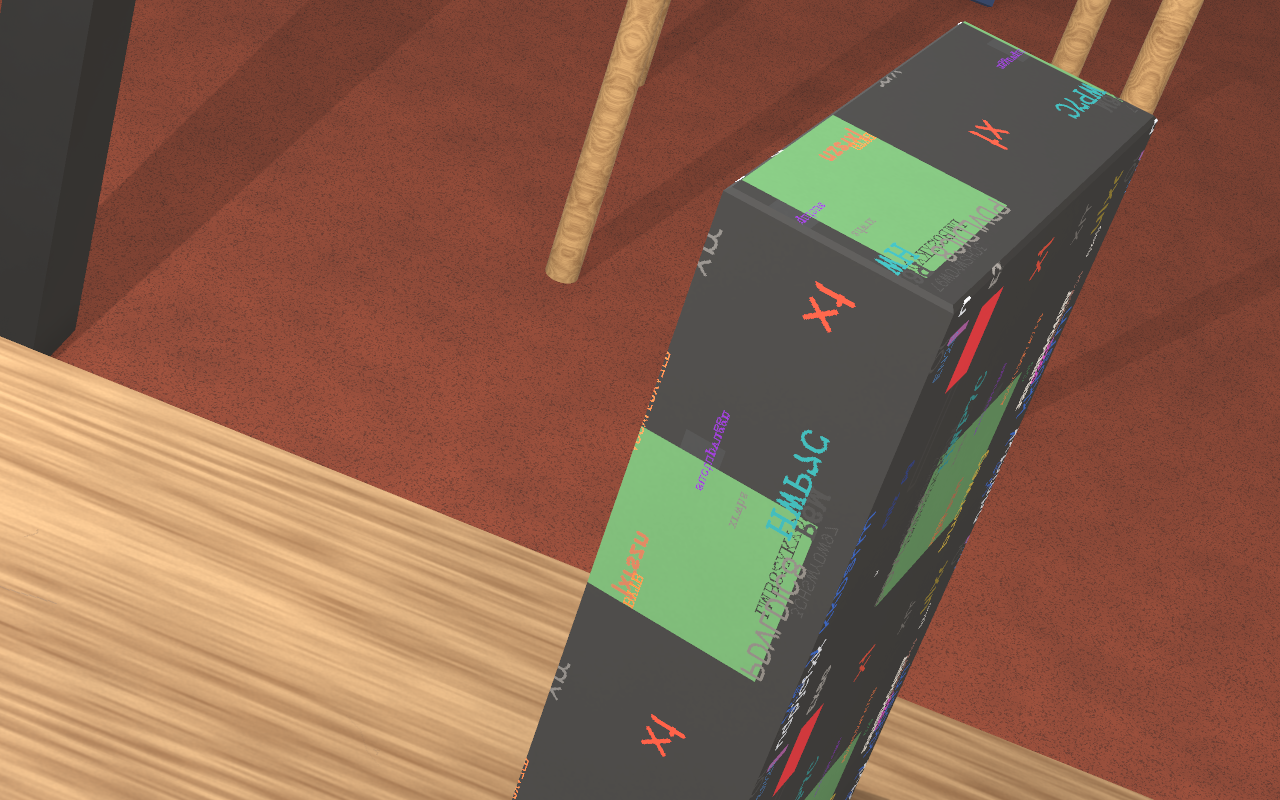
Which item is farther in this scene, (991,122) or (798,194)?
(991,122)

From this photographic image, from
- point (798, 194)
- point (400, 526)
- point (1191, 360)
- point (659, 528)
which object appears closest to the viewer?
point (798, 194)

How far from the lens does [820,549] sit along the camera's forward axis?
380 millimetres

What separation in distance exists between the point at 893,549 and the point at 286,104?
5.915 feet

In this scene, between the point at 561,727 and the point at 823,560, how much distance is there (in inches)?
2.56

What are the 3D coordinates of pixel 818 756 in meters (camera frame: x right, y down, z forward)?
(0.032, 0.064, 0.449)

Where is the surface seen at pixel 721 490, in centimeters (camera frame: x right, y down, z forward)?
(1.3, 1.4, 38.5)

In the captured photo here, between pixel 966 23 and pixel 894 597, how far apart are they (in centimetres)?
10.1

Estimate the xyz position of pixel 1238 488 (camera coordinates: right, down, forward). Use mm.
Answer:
(499, 74, 2080)

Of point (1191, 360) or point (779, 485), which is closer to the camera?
point (779, 485)

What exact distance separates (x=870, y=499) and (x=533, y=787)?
0.093 metres

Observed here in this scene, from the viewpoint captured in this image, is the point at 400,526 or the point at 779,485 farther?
the point at 400,526

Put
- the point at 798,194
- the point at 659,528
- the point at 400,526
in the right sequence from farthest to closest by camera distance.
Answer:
1. the point at 400,526
2. the point at 659,528
3. the point at 798,194

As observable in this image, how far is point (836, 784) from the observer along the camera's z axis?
0.488 metres

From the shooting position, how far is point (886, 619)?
1.440 feet

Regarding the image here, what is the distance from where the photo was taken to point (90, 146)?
1.678 meters

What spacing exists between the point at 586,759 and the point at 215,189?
1644 mm

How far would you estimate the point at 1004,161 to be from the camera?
1.296 feet

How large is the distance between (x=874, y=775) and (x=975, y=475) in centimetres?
11.4

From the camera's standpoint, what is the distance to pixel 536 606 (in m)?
0.552

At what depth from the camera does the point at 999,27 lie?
2718mm

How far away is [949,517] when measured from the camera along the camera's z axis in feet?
1.456

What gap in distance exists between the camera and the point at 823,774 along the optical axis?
466 mm
